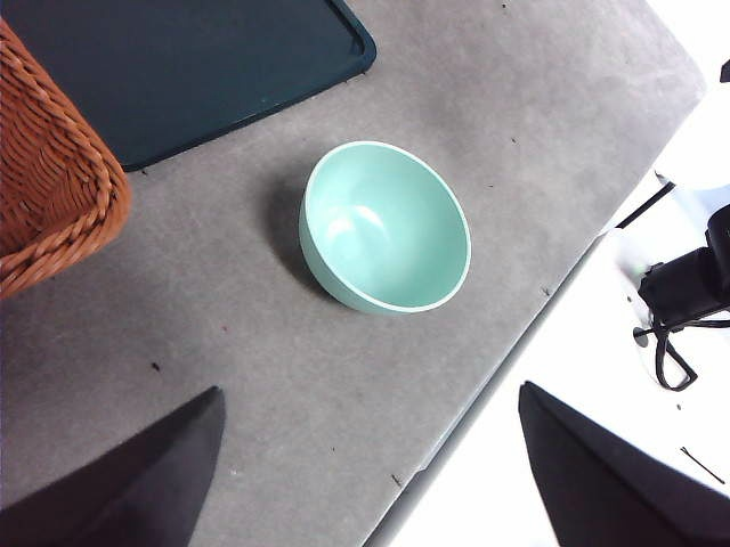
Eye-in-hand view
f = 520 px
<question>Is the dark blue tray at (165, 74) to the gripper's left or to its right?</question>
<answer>left</answer>
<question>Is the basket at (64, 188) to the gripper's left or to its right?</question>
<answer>left</answer>
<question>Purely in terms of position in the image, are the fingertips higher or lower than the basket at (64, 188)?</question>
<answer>lower</answer>
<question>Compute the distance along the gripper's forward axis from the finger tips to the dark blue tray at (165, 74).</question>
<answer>27.1 centimeters</answer>
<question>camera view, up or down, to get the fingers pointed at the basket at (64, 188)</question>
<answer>up</answer>
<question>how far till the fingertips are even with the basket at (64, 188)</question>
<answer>15.0 centimeters</answer>
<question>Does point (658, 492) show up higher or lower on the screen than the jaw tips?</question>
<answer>lower</answer>
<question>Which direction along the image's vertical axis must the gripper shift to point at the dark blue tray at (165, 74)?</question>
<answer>up</answer>
